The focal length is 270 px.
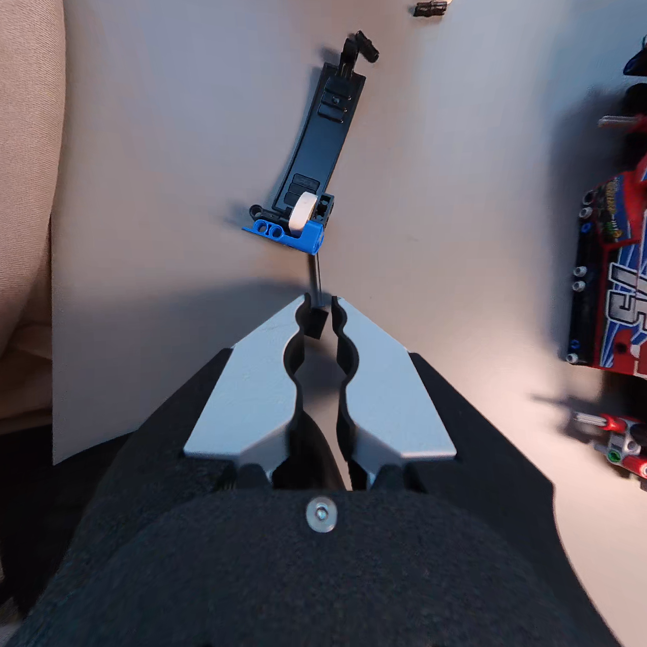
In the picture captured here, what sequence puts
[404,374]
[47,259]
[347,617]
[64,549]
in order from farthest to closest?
[47,259], [64,549], [404,374], [347,617]

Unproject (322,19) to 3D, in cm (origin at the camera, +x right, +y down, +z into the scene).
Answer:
(-0.1, -17.2, 15.3)

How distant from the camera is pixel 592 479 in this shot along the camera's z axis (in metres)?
0.156

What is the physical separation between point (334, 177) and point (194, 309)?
0.110m

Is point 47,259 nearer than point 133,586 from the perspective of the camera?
No

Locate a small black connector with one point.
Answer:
(315, 324)

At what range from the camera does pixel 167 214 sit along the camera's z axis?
0.157 m

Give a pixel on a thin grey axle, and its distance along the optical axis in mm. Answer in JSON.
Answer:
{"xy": [314, 273], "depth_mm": 156}

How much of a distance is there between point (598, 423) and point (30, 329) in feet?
1.061

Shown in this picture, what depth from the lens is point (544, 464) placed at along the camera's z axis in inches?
6.14

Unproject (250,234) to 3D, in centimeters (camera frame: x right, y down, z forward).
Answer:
(-4.2, -5.1, 15.6)

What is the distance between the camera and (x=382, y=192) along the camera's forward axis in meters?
0.155

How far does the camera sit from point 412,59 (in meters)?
0.153

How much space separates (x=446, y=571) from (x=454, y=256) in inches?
5.78

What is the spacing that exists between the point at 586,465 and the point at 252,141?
0.267 metres

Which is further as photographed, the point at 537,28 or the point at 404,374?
the point at 537,28

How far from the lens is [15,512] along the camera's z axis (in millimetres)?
144

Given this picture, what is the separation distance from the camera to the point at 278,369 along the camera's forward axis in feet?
0.285

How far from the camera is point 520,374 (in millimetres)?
155
